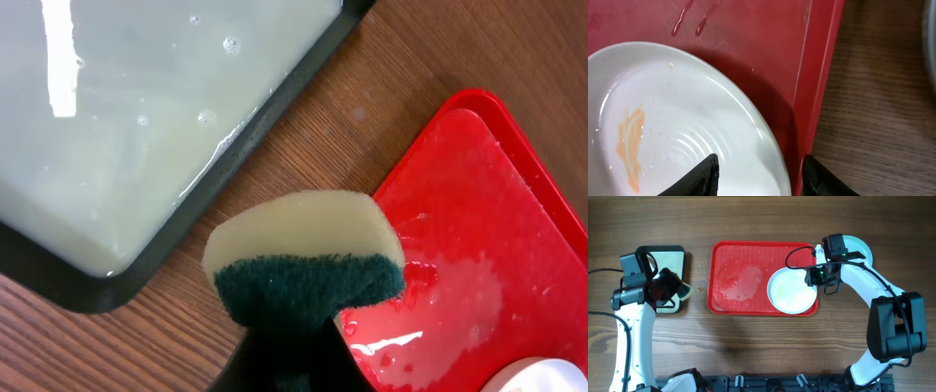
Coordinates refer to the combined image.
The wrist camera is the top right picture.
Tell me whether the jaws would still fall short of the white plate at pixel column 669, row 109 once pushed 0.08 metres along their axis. no
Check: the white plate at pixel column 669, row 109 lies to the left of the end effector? yes
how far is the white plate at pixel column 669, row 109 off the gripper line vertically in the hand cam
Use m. up by 0.011
